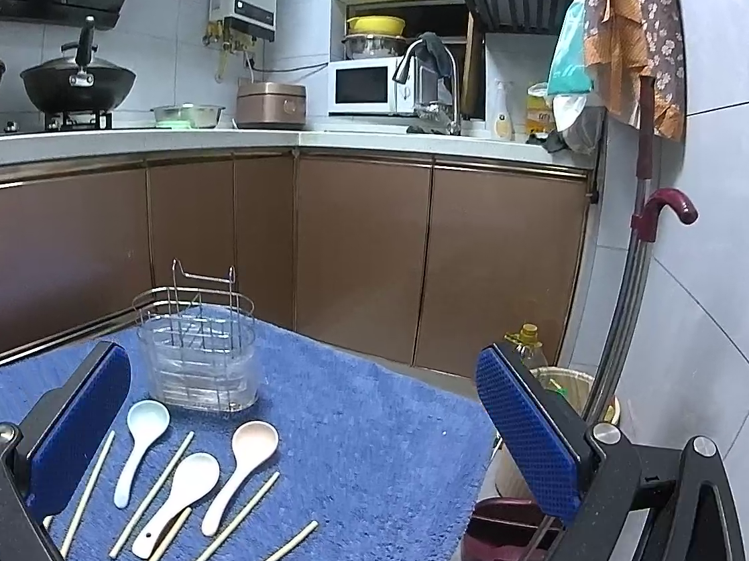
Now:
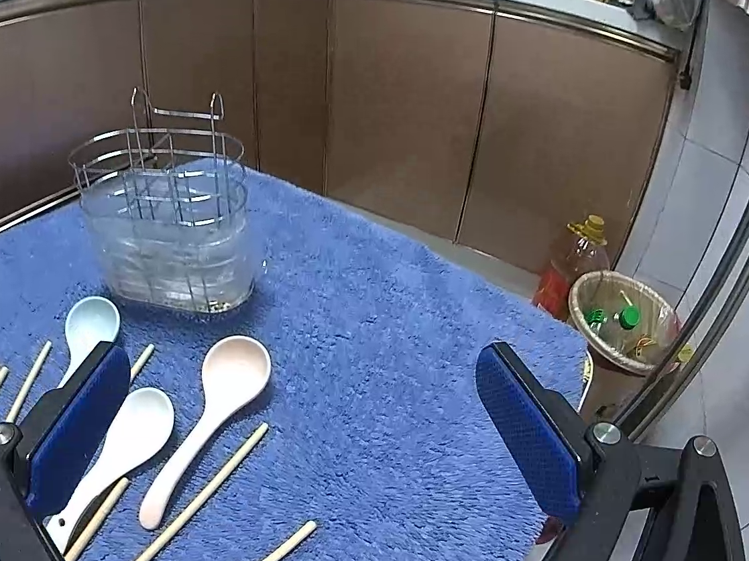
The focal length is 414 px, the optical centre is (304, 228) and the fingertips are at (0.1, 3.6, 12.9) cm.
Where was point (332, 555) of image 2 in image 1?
[330, 540]
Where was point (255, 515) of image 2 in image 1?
[277, 523]
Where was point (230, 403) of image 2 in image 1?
[253, 461]
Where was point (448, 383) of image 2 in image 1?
[396, 445]
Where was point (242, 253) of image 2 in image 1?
[251, 372]
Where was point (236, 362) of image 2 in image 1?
[255, 436]
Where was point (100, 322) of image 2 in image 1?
[154, 416]
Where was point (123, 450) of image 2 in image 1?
[185, 490]
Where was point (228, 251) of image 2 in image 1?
[243, 369]
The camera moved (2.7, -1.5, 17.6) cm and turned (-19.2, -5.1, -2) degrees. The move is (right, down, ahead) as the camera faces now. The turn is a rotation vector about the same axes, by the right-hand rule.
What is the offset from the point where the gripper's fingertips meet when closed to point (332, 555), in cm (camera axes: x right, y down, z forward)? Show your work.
In image 1: (330, 540)
Lens distortion: too large to triangulate
Depth ≈ 17.2 cm
Right of the camera ≈ 1.6 cm
Down from the camera ≈ 17.8 cm
Offset = (right, down, depth) - fingertips = (1.6, 17.8, 17.2) - (0.1, 3.6, 12.9) = (1.5, 14.2, 4.3) cm
Would closing now pinch that exact spot? no
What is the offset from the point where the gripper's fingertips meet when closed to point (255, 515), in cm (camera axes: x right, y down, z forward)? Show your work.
In image 1: (277, 523)
Lens distortion: too large to triangulate
Depth ≈ 19.3 cm
Right of the camera ≈ -2.8 cm
Down from the camera ≈ 16.4 cm
Offset = (right, down, depth) - fingertips = (-2.8, 16.4, 19.3) - (0.1, 3.6, 12.9) = (-2.9, 12.8, 6.4) cm
Would closing now pinch that exact spot? no
